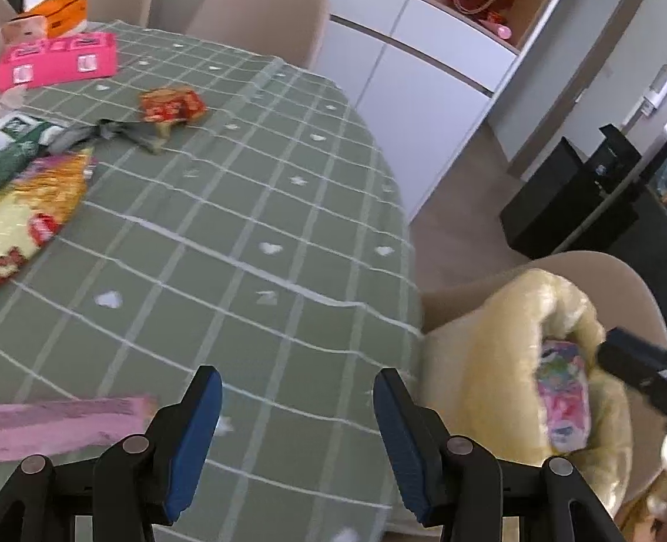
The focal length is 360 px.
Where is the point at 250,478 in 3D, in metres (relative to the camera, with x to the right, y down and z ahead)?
(-0.046, 0.120, 0.179)

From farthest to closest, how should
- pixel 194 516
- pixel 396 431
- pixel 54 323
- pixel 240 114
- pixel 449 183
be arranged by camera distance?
1. pixel 449 183
2. pixel 240 114
3. pixel 54 323
4. pixel 194 516
5. pixel 396 431

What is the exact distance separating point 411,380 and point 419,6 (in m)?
1.150

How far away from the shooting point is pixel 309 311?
0.867 ft

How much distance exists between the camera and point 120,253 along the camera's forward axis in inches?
8.98

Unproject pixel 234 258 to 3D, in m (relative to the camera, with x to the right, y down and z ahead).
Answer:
(-0.075, -0.010, 0.267)

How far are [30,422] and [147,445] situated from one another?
0.151m

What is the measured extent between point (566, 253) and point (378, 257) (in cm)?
34.3

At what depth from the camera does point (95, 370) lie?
177 millimetres

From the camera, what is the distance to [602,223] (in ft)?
5.511

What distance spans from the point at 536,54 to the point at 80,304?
12.348 ft

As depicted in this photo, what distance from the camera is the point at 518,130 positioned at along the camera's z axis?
2724 mm

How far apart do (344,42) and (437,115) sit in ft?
1.367

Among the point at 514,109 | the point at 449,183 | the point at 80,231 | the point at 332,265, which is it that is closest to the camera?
the point at 80,231

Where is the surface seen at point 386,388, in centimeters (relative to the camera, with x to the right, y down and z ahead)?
(1.7, 3.6, 10.6)

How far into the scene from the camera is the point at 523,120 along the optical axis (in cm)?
268.1

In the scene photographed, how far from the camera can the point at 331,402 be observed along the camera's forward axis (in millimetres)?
225

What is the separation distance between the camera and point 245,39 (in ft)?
2.710

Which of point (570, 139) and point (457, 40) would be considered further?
point (570, 139)

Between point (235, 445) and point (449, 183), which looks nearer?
point (235, 445)

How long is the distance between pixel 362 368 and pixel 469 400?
0.079 metres

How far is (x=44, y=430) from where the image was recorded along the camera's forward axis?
0.140 metres

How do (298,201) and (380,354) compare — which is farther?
(298,201)
